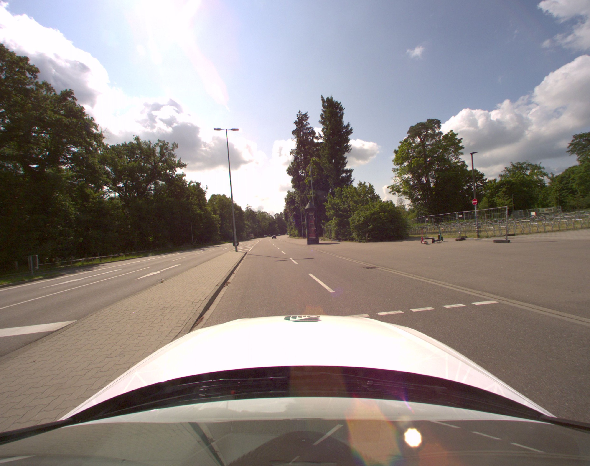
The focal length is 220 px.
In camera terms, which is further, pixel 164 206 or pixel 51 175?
pixel 164 206

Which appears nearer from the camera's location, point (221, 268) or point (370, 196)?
point (221, 268)

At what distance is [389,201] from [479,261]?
13985mm

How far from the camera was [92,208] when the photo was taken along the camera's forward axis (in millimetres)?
29867

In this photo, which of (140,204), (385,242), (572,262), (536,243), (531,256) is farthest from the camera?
(140,204)

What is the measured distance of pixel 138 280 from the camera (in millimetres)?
9252

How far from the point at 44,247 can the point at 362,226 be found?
3434 cm

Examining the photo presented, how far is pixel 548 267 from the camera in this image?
6.49 m

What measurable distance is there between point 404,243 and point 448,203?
3171cm

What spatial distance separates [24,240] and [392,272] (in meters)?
31.1

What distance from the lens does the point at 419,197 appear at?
46.2 metres

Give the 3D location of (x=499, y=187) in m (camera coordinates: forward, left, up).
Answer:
(74.37, -67.34, 14.64)

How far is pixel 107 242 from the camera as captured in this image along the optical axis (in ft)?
98.4

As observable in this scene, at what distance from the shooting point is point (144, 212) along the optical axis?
3660 centimetres

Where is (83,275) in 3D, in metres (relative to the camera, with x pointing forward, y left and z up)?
(12.36, 12.05, -2.40)

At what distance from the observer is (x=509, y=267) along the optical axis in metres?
7.00

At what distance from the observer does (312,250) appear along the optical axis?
1915cm

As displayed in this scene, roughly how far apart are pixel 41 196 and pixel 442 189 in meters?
56.8

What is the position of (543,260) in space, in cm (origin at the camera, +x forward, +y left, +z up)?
(747, -828, -95)

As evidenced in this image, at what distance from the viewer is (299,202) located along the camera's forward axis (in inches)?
2210

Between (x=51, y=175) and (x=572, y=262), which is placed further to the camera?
(x=51, y=175)

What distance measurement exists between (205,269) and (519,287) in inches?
424

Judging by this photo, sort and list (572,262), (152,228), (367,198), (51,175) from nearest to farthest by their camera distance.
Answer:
(572,262), (367,198), (51,175), (152,228)
